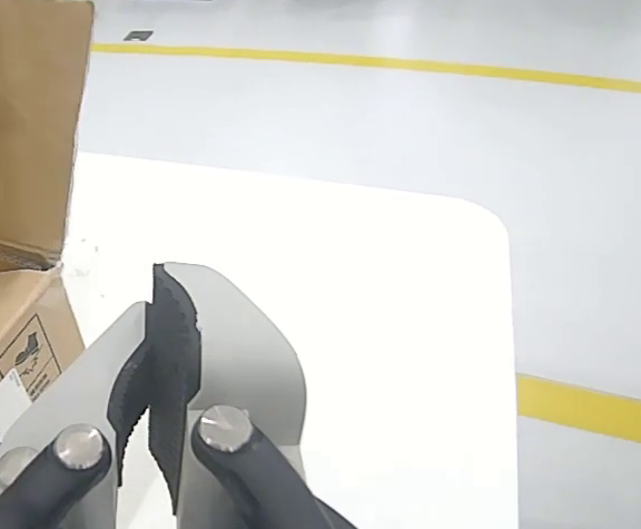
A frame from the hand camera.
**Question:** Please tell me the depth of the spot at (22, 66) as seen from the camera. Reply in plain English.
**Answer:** Maybe 0.8 feet.

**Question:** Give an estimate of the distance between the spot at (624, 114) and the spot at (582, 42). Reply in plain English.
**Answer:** It's about 1.8 feet.

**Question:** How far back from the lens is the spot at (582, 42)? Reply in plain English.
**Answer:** The depth is 8.1 feet.

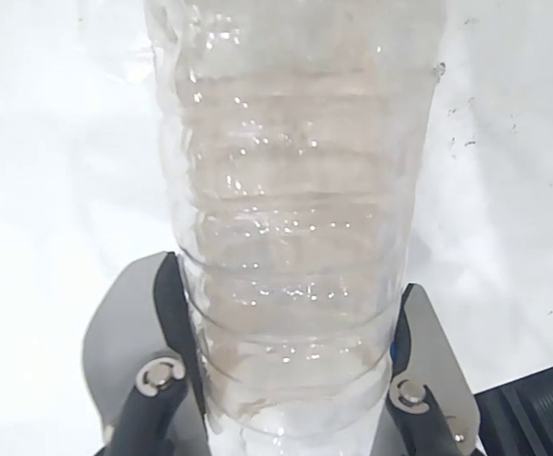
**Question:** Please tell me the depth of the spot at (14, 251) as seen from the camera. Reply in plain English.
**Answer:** Maybe 0.5 feet.

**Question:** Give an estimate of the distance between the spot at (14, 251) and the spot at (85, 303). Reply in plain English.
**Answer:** It's about 0.1 feet.

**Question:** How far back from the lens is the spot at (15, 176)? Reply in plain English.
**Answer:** The depth is 0.5 feet.

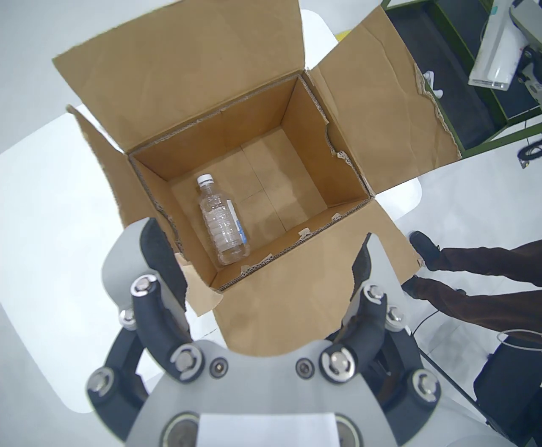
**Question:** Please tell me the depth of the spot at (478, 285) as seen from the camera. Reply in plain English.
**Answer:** Maybe 4.1 feet.

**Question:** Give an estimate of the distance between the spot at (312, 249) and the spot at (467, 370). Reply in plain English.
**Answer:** It's about 6.0 feet.

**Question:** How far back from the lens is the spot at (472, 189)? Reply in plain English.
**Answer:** The depth is 4.2 feet.

